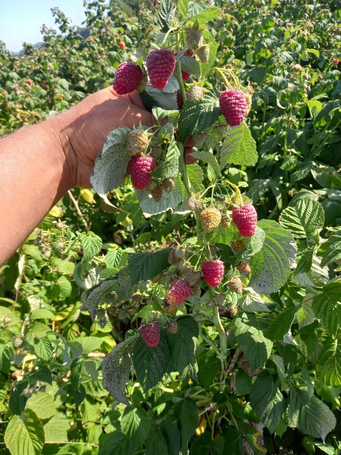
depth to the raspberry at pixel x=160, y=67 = 346 mm
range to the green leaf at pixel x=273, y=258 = 435 mm
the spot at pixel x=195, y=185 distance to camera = 444 mm
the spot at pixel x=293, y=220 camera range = 508 mm
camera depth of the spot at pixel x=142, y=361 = 468 mm
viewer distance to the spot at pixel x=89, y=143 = 466 mm
